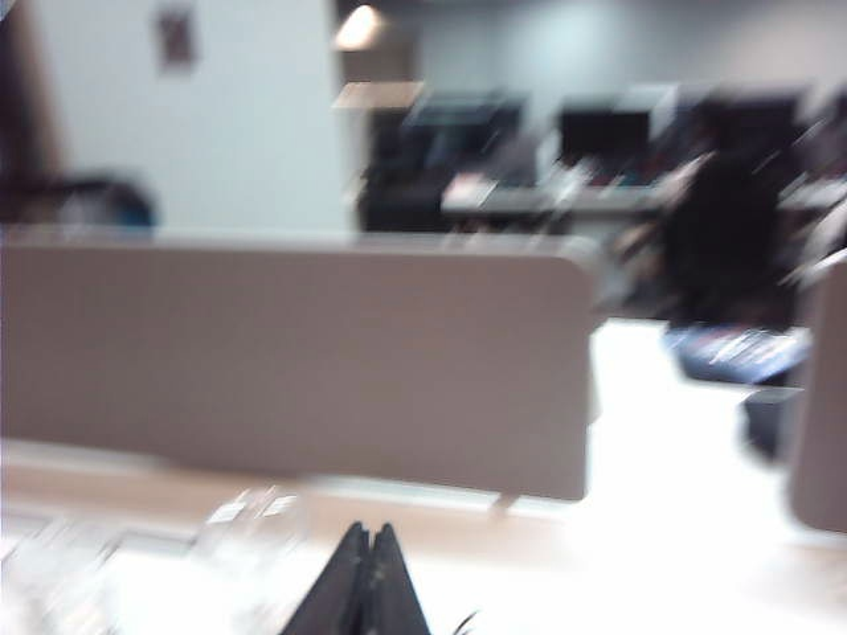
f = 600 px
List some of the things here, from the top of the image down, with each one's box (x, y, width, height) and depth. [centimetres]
ceiling light: [335, 4, 49, 46]; 428.9 cm
black computer monitor: [725, 94, 76, 58]; 272.0 cm
black computer monitor: [404, 95, 119, 68]; 391.3 cm
black computer monitor: [560, 110, 90, 46]; 376.3 cm
black office chair: [662, 152, 118, 169]; 276.4 cm
black office chair: [359, 173, 94, 60]; 308.0 cm
white desk: [442, 180, 405, 37]; 370.7 cm
gray desk divider panel: [3, 233, 590, 266]; 65.6 cm
white desk: [3, 321, 844, 314]; 71.1 cm
clear plastic cup: [192, 487, 116, 148]; 49.1 cm
clear plastic cup: [3, 520, 116, 115]; 65.2 cm

